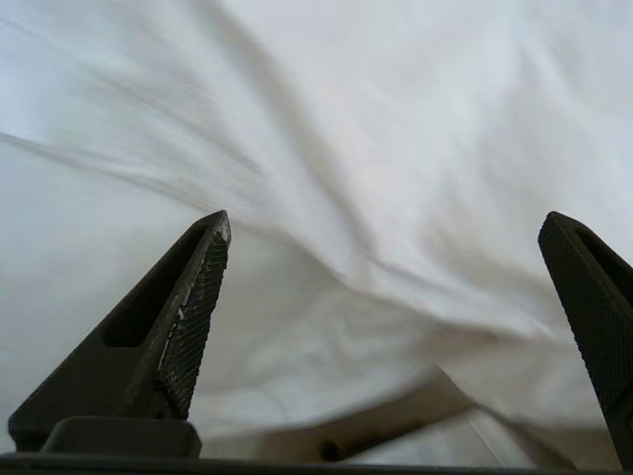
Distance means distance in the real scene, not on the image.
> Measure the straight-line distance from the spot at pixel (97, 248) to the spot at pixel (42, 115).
7.3 cm
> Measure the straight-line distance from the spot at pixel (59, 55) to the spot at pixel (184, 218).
9.6 cm
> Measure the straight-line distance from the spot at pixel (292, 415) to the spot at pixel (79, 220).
34.8 cm
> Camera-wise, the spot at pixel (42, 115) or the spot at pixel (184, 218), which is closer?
the spot at pixel (42, 115)
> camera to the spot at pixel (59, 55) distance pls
21.3 cm
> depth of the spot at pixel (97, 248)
24.7 cm
